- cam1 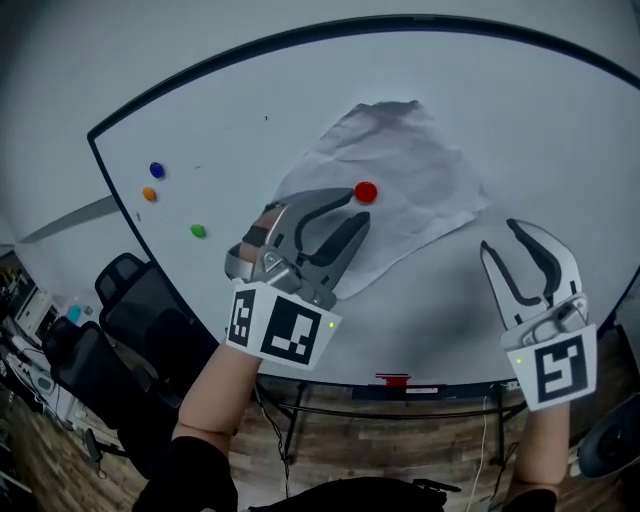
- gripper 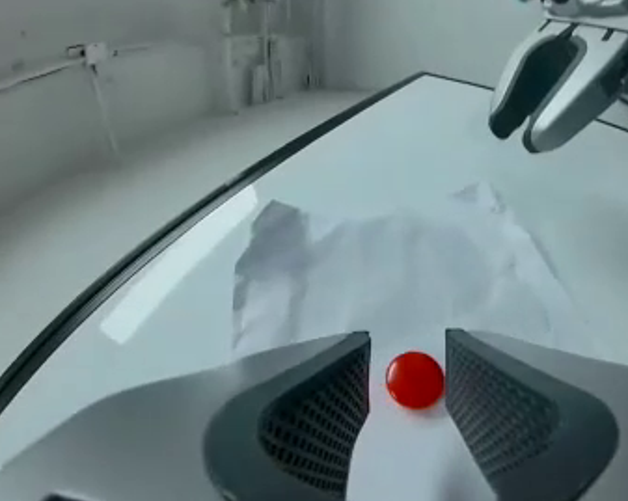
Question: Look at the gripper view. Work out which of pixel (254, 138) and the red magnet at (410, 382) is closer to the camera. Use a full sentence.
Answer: Between pixel (254, 138) and the red magnet at (410, 382), the one that comes first in depth is the red magnet at (410, 382).

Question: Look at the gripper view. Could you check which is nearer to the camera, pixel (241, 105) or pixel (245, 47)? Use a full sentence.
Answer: Looking at pixel (241, 105) and pixel (245, 47), what sits nearer the lens is pixel (245, 47).

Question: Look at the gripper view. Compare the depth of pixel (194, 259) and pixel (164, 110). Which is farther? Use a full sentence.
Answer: For pixel (194, 259) versus pixel (164, 110), the deeper object is pixel (164, 110).

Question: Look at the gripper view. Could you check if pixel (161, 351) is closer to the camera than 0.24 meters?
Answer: Yes.

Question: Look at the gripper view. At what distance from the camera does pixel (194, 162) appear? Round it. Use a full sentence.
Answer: The image puts pixel (194, 162) at a depth of 1.3 meters.

